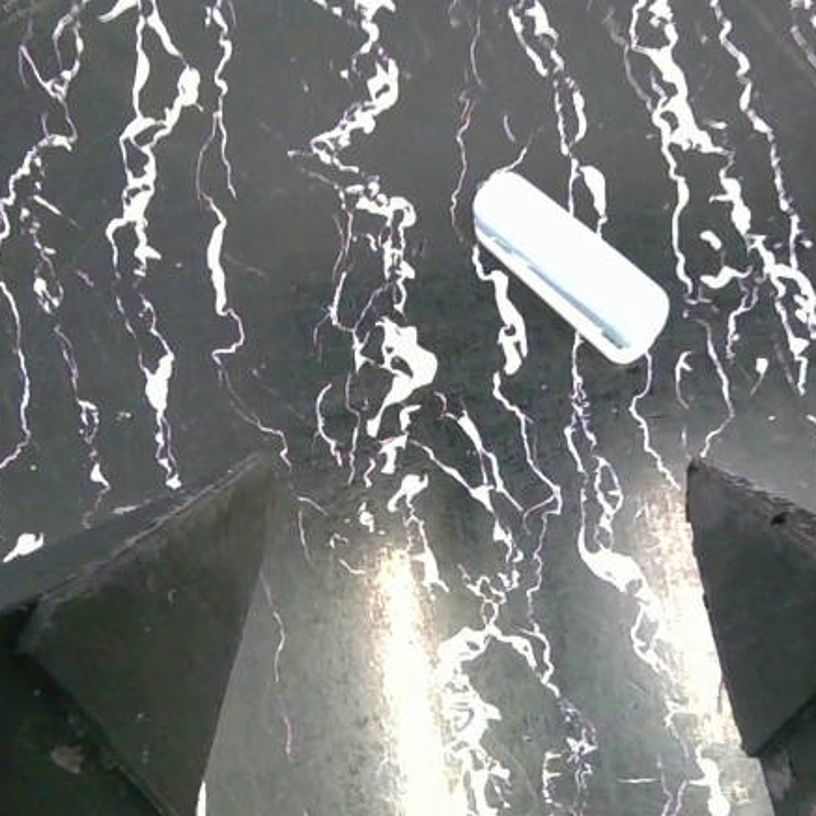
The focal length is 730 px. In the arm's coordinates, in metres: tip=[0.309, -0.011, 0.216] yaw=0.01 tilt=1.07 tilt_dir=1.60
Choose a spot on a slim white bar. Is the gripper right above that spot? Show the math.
Slim white bar: pixel (590, 284)
Where the gripper would land: (494, 499)
Error right in the picture ~ 0.042 m
Error up in the picture ~ 0.092 m
Picture right, in the arm's axes = (cos(yaw), sin(yaw)) = (cos(0.01), sin(0.01)) = (1.000, 0.010)
Picture up, in the arm's axes = (-sin(yaw), cos(yaw)) = (-0.010, 1.000)
Move = error right * picture right + error up * picture up = 0.042 * (1.000, 0.010) + 0.092 * (-0.010, 1.000) = (0.041, 0.092) m
Goal = tip + move = (0.309, -0.011) + (0.041, 0.092) = (0.350, 0.081) m
Length of the move = sqrt(0.041**2 + 0.092**2) = 0.101 m
Lined up (within 0.02 m)? 0.101 >= 0.02, so no
